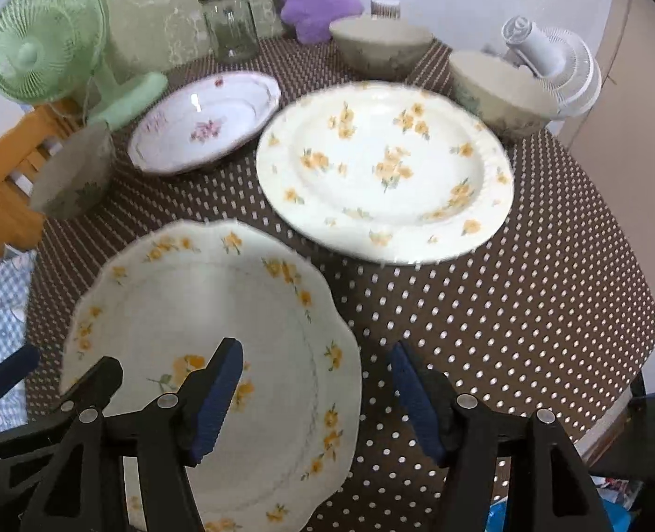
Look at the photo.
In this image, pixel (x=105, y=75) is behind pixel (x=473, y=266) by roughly 0.088 m.
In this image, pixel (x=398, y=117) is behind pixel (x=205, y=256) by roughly 0.065 m.
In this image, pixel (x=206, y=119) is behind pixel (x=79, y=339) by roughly 0.130 m.
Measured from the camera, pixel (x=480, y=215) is 0.171 m away.
